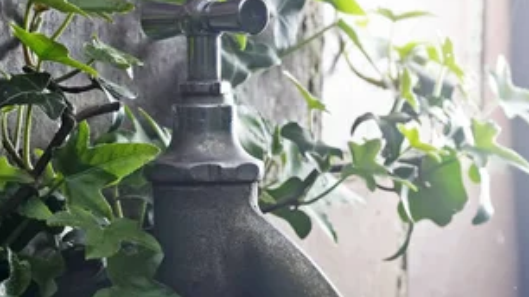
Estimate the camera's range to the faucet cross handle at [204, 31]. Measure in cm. Looks like 64.3 cm.
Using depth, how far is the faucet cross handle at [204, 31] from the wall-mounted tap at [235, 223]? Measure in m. My estimate is 0.059 m.
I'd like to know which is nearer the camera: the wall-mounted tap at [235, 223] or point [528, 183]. The wall-mounted tap at [235, 223] is closer.
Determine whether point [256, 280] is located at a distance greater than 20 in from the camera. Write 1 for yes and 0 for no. 1
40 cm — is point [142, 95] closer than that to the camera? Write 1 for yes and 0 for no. 0
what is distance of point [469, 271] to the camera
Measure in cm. The depth is 95.3 cm.
